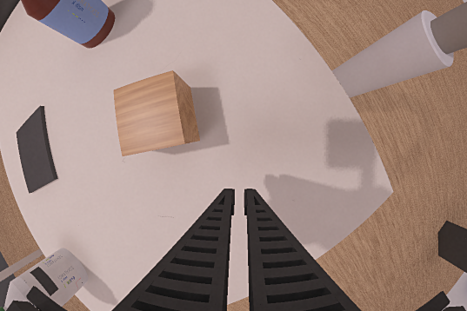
Operator: tool tip to the block located at (155, 114), in tool frame
(in inches)
Robot: 2 in to the left / 2 in up / 1 in forward
Operator: tool tip to the bottle located at (78, 16), in tool frame
(in inches)
Robot: 6 in to the left / 5 in up / 2 in forward
Operator: tool tip to point (203, 49), in tool frame
(in inches)
Robot: 1 in to the left / 3 in up / 3 in forward
Operator: am i left of the tile located at (36, 151)
True or false?
Robot: false
